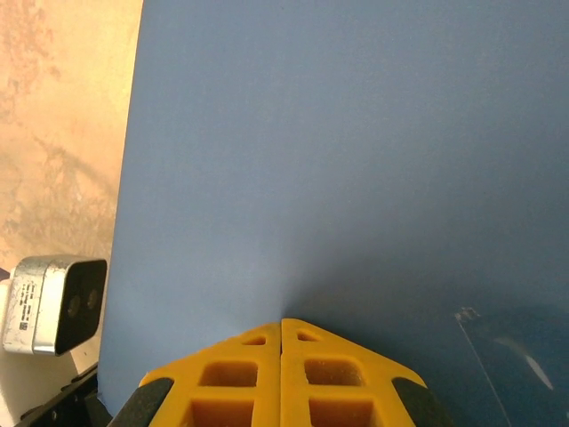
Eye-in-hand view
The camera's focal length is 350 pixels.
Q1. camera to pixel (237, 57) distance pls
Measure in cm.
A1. Its depth is about 9.7 cm.

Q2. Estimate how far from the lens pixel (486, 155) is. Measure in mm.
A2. Roughly 71 mm.

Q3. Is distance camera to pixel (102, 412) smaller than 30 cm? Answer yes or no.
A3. yes

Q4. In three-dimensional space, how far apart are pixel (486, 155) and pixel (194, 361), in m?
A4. About 0.073 m apart.

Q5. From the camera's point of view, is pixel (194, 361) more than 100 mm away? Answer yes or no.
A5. no

